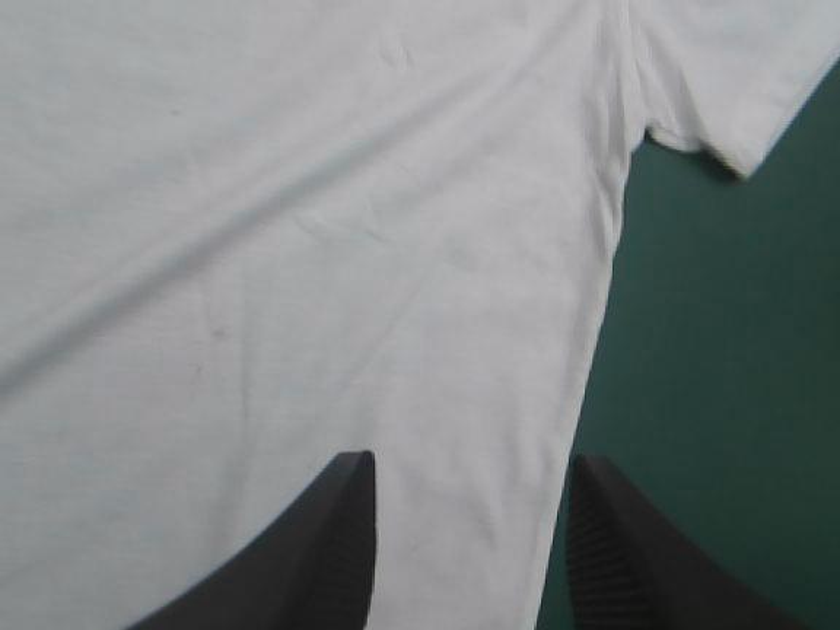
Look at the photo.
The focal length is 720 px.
> Determine whether the T-shirt at pixel column 312, row 229 is within 10 cm of the end-effector fingertips. (Y/N)
N
